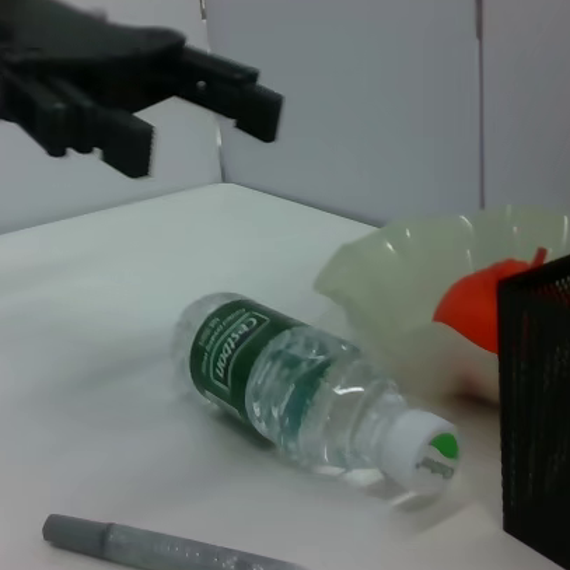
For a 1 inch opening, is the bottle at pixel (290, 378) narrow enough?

no

